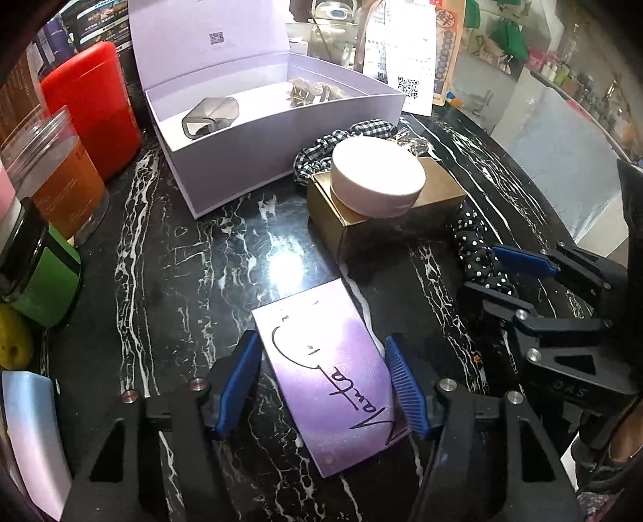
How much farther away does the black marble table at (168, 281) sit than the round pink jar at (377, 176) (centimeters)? Around 2.8 cm, I think.
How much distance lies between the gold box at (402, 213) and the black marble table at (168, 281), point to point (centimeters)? Roughly 14.3 cm.
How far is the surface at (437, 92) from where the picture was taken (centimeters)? About 30.0 cm from the camera.
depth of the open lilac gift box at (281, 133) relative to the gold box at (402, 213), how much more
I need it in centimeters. Around 3.5 cm deeper.
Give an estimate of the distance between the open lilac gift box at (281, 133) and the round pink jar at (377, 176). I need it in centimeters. 9.0 cm or so.
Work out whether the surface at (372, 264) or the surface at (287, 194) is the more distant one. The surface at (287, 194), it's more distant.
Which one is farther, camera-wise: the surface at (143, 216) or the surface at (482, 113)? It would be the surface at (482, 113).
